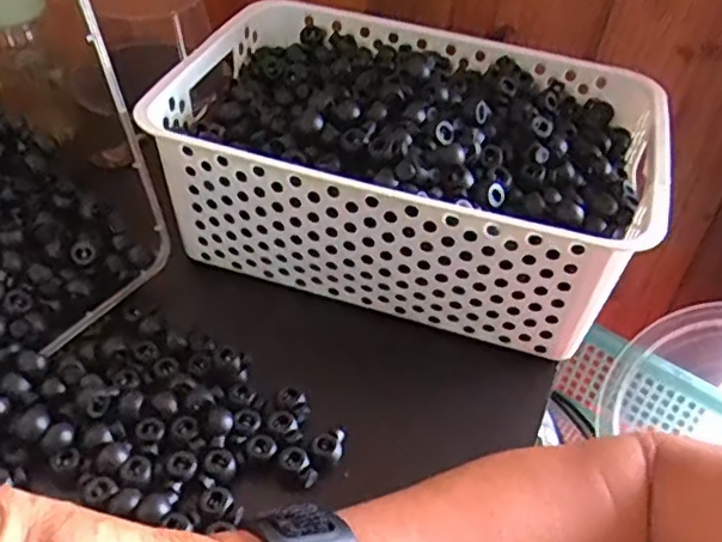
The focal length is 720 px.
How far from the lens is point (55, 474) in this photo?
1.223ft

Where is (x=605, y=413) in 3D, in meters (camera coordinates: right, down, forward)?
(0.258, 0.150, 0.762)

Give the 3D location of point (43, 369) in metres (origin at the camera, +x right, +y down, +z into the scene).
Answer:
(-0.171, 0.053, 0.395)

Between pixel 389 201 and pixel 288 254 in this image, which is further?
pixel 288 254

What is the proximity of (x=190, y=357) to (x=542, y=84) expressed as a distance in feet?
1.06

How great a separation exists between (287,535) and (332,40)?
400mm

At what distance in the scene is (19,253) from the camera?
0.43 m

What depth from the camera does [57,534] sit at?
0.23m

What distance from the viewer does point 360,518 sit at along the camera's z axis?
0.29 m

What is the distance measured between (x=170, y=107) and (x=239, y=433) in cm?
20.7

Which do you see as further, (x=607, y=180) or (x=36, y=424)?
(x=607, y=180)

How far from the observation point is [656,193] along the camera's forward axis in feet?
1.31

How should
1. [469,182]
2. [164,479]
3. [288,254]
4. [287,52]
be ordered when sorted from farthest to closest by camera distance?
[287,52], [288,254], [469,182], [164,479]

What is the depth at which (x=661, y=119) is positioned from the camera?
465mm

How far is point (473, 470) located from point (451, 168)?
175 millimetres

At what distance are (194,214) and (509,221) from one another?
0.20m

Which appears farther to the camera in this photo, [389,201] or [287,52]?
[287,52]

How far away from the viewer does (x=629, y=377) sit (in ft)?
2.40

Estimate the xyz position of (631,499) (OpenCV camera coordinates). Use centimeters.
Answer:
(11.4, 9.6, 30.4)

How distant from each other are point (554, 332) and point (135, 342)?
0.816 feet

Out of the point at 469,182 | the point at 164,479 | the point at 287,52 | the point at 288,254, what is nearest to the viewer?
the point at 164,479

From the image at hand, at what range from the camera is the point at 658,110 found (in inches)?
18.99

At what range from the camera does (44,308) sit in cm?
42.6
